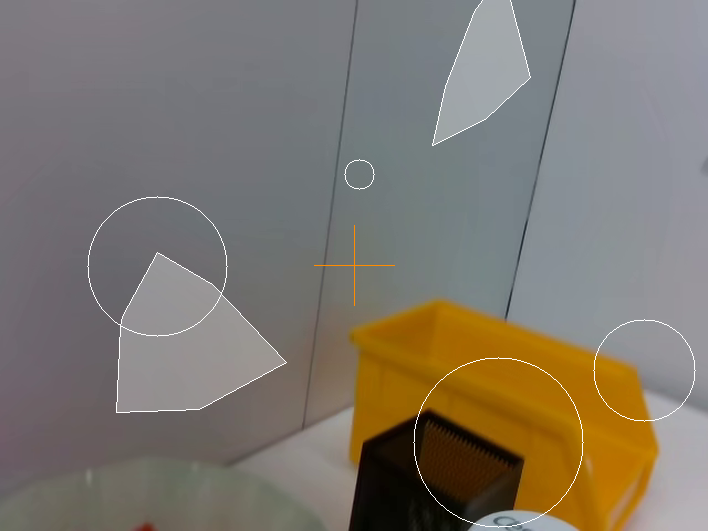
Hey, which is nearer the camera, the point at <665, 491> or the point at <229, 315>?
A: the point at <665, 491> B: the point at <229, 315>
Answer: B
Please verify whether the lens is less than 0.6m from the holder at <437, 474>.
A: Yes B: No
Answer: A
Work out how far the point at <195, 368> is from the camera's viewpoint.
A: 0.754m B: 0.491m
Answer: B
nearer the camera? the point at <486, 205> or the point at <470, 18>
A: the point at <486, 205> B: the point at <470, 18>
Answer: B
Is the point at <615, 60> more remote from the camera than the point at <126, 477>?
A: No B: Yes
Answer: B
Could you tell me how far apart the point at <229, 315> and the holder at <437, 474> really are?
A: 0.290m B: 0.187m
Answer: B
